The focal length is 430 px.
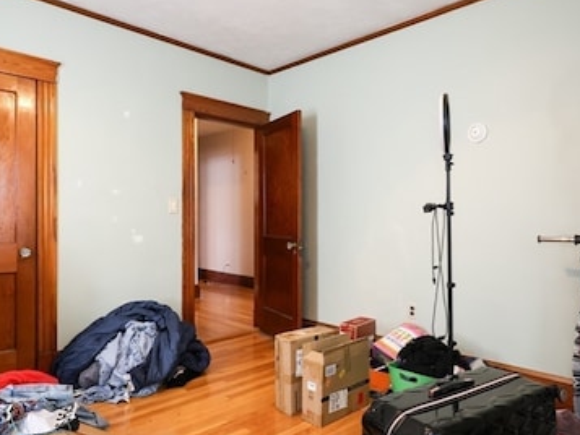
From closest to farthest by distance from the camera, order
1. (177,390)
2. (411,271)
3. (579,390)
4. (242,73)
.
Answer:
(579,390), (177,390), (411,271), (242,73)

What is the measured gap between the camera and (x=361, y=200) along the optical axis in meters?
3.57

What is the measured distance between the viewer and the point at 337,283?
3725mm

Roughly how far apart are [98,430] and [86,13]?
274cm

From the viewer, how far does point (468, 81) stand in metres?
2.95

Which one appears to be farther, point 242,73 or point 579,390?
point 242,73

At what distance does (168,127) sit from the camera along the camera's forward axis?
349cm

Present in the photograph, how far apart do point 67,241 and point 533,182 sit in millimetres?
3055

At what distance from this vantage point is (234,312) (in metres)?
4.99

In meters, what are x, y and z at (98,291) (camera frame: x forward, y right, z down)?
(3.05, -1.40, 0.55)

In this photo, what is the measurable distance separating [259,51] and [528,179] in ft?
7.81

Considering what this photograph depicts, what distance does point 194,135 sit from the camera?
3.67 meters

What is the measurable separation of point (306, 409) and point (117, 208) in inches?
78.4

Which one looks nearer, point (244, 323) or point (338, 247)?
point (338, 247)

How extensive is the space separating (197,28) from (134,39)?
0.49 m

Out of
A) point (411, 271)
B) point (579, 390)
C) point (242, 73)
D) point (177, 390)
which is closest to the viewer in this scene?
point (579, 390)

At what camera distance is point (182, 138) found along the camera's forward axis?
3.57 m

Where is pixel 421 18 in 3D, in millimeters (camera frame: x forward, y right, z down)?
(3192, 936, -1407)

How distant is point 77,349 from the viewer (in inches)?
108

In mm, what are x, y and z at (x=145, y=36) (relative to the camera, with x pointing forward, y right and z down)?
(3393, -1116, -1375)

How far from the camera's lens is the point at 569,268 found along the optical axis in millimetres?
2476

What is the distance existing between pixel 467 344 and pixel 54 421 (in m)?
2.49
